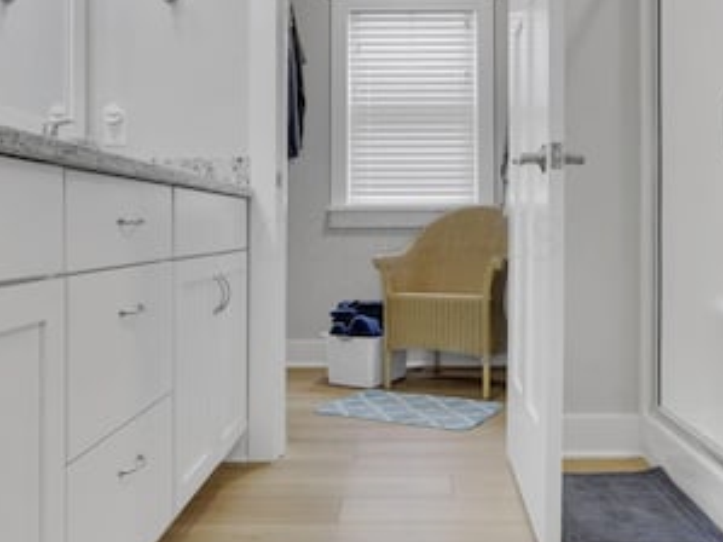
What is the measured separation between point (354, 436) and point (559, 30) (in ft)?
5.44

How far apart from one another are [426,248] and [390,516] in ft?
6.86

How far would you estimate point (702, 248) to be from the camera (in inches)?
85.5

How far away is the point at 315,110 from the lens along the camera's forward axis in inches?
173

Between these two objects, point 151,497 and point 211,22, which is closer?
point 151,497

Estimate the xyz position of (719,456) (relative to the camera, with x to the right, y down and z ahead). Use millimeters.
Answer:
(889, 457, 2001)

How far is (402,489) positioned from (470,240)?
6.27 ft

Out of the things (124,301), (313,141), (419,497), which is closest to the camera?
(124,301)

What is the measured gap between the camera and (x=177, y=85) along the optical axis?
8.44 feet

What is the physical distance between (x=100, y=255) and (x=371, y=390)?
2.44 meters

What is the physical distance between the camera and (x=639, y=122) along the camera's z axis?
2541 millimetres

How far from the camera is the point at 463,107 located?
4.36 metres

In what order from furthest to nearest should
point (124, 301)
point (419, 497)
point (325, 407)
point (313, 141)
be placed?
point (313, 141)
point (325, 407)
point (419, 497)
point (124, 301)

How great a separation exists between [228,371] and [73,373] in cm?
107

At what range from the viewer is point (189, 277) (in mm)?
1909

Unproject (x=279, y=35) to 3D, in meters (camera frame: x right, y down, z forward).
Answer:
(-0.26, -0.74, 2.55)

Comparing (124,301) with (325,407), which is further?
(325,407)

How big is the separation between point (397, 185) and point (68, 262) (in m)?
3.26

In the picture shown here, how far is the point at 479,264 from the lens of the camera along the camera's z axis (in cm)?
394

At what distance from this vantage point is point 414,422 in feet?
10.1

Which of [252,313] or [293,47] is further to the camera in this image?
[293,47]

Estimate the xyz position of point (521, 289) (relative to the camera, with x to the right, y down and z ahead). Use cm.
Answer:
(44, 5, 221)

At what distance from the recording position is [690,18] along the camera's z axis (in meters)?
2.23
